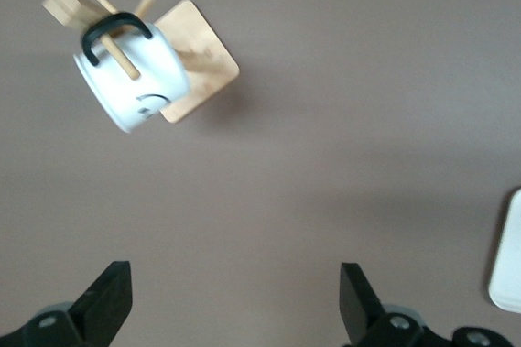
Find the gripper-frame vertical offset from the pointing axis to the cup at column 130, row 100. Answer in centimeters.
up 9.2 centimeters
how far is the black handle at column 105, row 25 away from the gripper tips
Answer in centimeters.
~26.5 centimeters
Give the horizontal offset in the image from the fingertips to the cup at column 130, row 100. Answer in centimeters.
left 11.8 centimeters
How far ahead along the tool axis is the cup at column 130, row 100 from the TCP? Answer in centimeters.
~19.8 centimeters
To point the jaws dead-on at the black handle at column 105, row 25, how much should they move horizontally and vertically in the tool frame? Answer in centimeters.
left 12.8 centimeters, then up 15.9 centimeters
